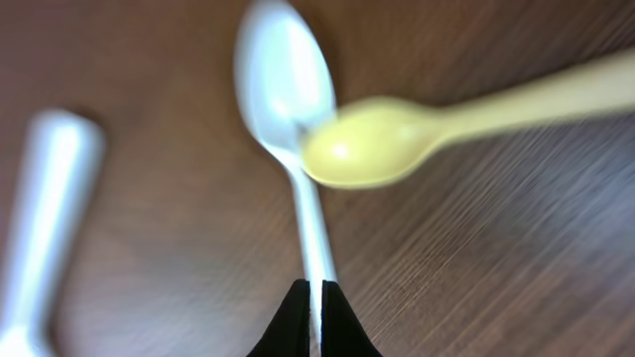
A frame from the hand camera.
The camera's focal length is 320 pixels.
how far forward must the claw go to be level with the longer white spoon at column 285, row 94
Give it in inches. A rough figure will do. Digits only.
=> 3
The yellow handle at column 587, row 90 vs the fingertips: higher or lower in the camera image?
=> higher
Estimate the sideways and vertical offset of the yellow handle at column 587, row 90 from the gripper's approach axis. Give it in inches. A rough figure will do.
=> 4 to the right / 2 up
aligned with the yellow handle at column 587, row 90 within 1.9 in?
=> no
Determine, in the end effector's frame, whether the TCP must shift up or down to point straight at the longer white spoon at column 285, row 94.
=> up
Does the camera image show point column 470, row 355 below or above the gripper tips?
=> below
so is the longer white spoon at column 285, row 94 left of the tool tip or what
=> yes
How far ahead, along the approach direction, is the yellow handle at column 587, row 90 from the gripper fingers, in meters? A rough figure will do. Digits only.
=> 0.06
